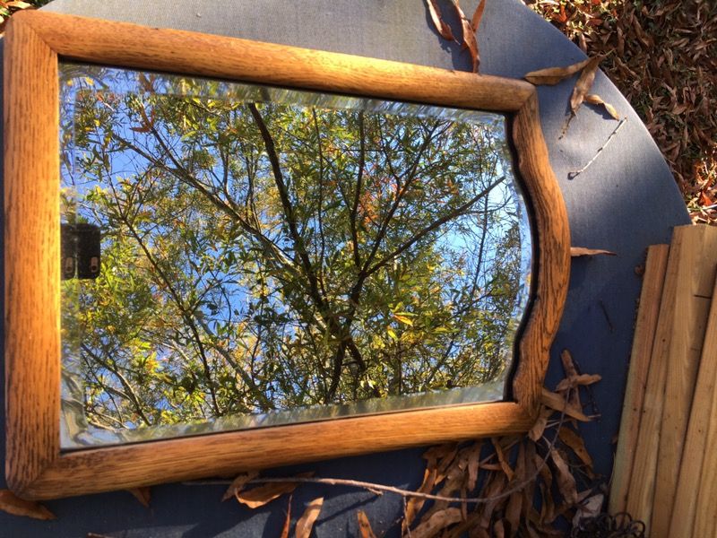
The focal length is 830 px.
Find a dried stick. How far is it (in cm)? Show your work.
Location: (401, 490)
Endpoints: (183, 482), (546, 464)
Apparent size = √((546 − 183)² + (482 − 464)²) = 363 px
Physical size ≈ 36.4 cm
Depth = focal length × physical size / apparent size = 830 × 36.4 / 363 = 83.2 cm
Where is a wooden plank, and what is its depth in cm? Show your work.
Location: (639, 374)
Endpoints: (615, 511), (660, 245)
Apparent size = √((660 − 615)² + (511 − 245)²) = 270 px
Physical size ≈ 29.8 cm
Depth = focal length × physical size / apparent size = 830 × 29.8 / 270 = 91.6 cm
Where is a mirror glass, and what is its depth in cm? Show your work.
Location: (279, 257)
Endpoints: (64, 254), (530, 257)
Apparent size = √((530 − 64)² + (257 − 254)²) = 466 px
Physical size ≈ 44.6 cm
Depth = focal length × physical size / apparent size = 830 × 44.6 / 466 = 79.4 cm
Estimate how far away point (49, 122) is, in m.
0.71
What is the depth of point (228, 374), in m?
0.78
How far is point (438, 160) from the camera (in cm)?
85.2
